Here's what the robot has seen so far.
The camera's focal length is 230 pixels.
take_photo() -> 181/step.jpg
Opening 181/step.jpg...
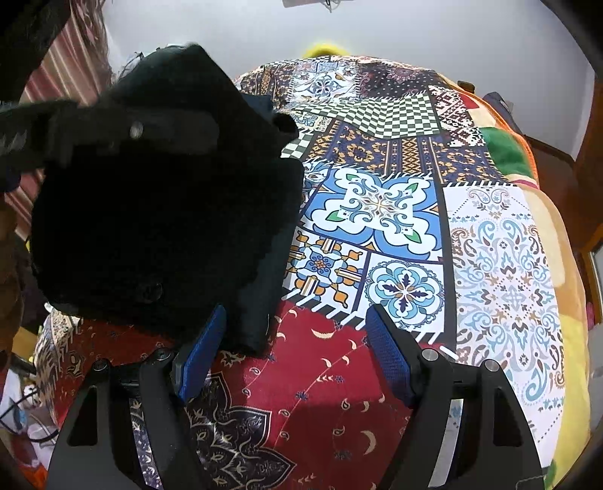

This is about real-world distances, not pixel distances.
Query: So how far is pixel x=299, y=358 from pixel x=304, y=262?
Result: 0.072m
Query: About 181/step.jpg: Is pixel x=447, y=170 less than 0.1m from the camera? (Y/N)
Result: N
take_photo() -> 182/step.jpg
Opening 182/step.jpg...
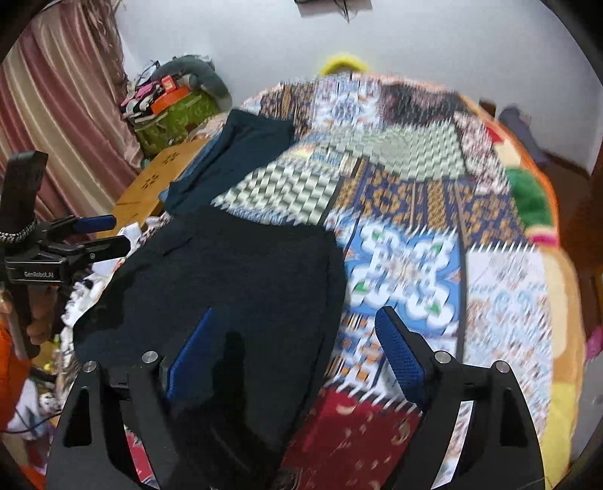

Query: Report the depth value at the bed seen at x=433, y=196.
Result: 0.295m
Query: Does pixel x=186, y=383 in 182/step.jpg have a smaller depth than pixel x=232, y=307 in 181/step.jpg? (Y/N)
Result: Y
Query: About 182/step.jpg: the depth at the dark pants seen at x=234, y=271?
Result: 0.204m
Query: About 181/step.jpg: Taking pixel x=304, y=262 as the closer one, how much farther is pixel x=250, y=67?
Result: 1.039m
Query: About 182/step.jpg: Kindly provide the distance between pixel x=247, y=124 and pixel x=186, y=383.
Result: 0.584m
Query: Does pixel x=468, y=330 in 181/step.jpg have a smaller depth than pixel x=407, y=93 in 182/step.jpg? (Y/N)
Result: Y
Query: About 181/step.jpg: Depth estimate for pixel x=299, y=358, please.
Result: 0.119m
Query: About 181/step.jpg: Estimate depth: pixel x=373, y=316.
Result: 0.104m
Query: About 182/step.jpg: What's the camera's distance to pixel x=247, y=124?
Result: 0.519m
